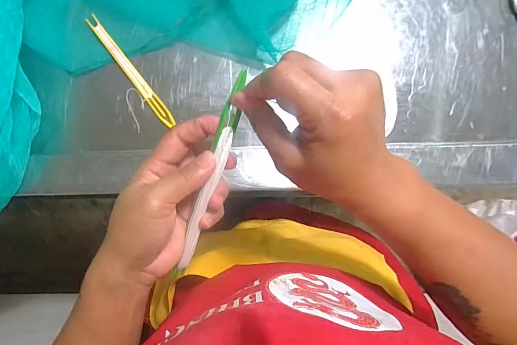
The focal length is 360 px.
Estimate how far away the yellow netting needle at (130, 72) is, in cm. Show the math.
Edges: (89, 18), (172, 127)
Physical size: about 17.1 cm
Size in pixels = sqrt((172 - 89)^2 + (127 - 18)^2) = 137 px
Distance from the camera = focal length * physical size / size in pixels = 360 * 17.1 / 137 = 44.9 cm
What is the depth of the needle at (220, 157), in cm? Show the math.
Edges: (245, 70), (184, 269)
Physical size: about 16.4 cm
Size in pixels = sqrt((245 - 184)^2 + (269 - 70)^2) = 208 px
Distance from the camera = focal length * physical size / size in pixels = 360 * 16.4 / 208 = 28.4 cm
